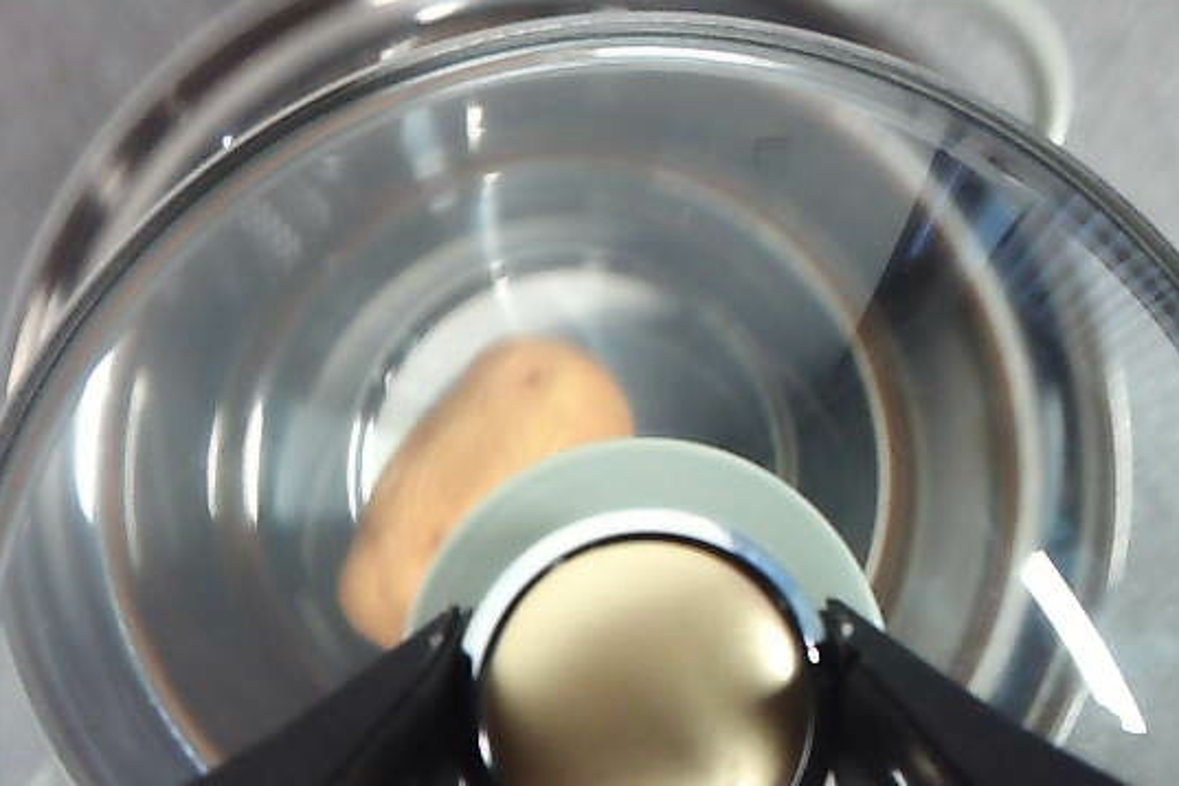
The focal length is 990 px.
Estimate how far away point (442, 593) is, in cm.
12.3
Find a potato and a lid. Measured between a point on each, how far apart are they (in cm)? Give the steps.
Potato: pixel (532, 396), depth ~ 25.6 cm
Lid: pixel (532, 242), depth ~ 28.2 cm
Offset in the image plane ~ 4.5 cm
Depth offset = 28.2 - 25.6 = 2.6 cm
Total distance = sqrt(offset in the image plane**2 + depth offset**2) = sqrt(4.5**2 + 2.6**2) = 5.2 cm
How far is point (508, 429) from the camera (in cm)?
25.3
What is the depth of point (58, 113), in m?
0.361
